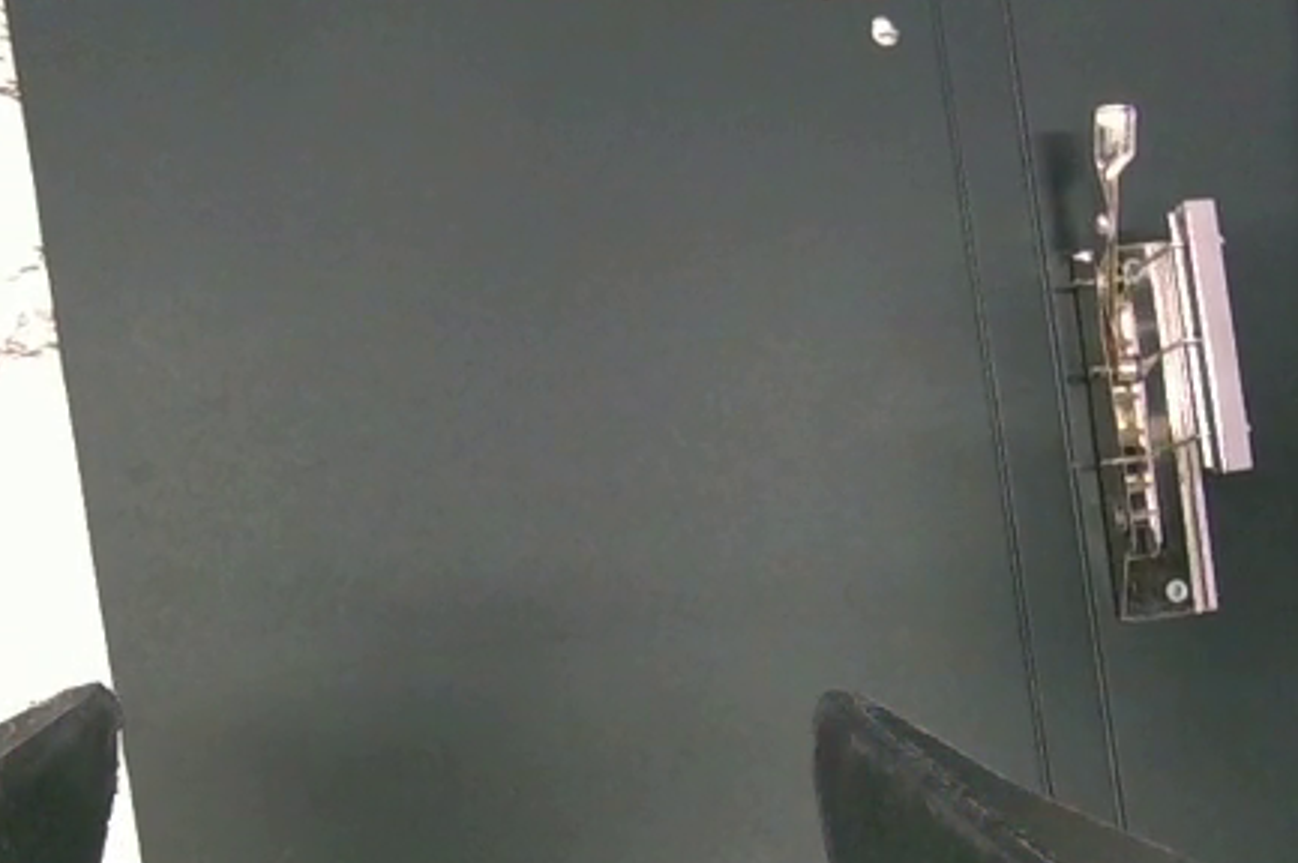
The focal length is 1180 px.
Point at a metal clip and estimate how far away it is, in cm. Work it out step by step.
Location: (1170, 403)
Edge pixels: (1129, 105), (1195, 614)
Size in the image = √((1195 - 1129)² + (614 - 105)²) = 513 px
True size ≈ 13.4 cm
Distance from the camera = focal length · true size / size in the image = 1180 · 13.4 / 513 = 30.8 cm
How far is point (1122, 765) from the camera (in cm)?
31.5
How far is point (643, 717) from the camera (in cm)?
30.1
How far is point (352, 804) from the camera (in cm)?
29.3
